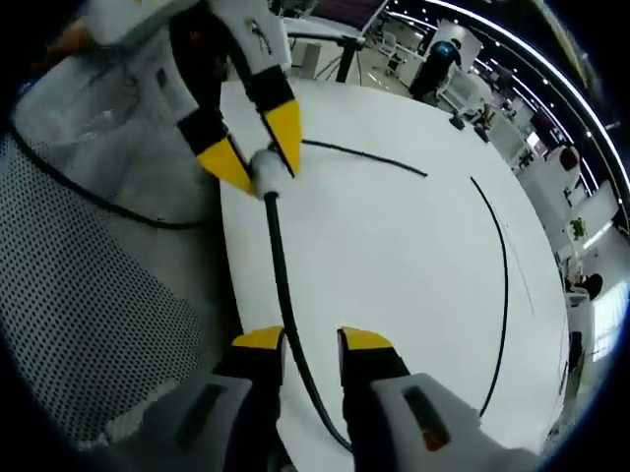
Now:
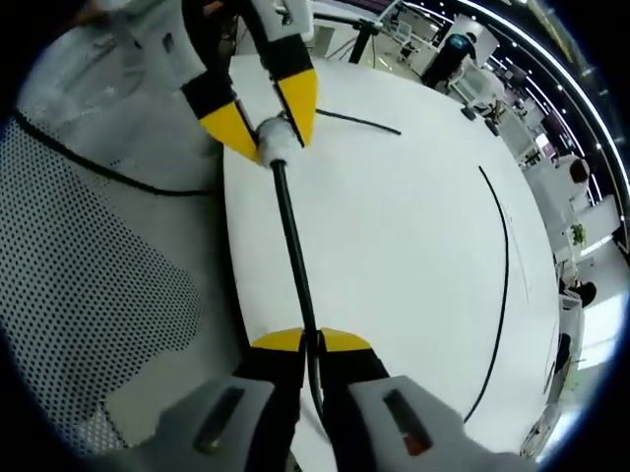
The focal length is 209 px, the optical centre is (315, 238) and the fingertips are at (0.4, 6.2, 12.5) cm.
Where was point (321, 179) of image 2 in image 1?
[314, 206]
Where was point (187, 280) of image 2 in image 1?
[189, 310]
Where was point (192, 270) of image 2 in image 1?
[193, 301]
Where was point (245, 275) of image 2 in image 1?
[245, 305]
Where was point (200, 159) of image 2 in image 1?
[198, 185]
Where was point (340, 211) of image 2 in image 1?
[333, 237]
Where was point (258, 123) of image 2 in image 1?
[250, 155]
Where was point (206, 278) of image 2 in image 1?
[207, 309]
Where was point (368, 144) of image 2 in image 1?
[360, 166]
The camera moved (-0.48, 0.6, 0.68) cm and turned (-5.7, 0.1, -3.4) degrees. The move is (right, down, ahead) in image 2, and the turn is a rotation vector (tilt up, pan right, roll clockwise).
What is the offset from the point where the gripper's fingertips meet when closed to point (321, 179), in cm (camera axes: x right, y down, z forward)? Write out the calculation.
Match in image 1: (314, 206)
Lens distortion: small
Without the rotation = (314, 206) rotated by (5.7, -0.1, 3.4) degrees = (316, 184)
Parallax in x = 316 − 321 = -5 px, too small to triangulate
Depth by eye ≈ 23.1 cm
Right of the camera ≈ 0.6 cm
Down from the camera ≈ -6.8 cm
From the fingertips = (right, down, depth) − fingertips = (0.6, -6.8, 23.1) − (0.4, 6.2, 12.5) = (0.2, -13.0, 10.6) cm
Between the fingers? no
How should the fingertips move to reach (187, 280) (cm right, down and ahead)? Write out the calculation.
Match in image 1: (189, 310)
Lens distortion: too large to triangulate
Depth by eye ≈ 15.7 cm
Right of the camera ≈ -11.4 cm
Down from the camera ≈ 3.7 cm
From the fingertips = (right, down, depth) − fingertips = (-11.4, 3.7, 15.7) − (0.4, 6.2, 12.5) = (-11.8, -2.5, 3.2) cm
Between the fingers? no
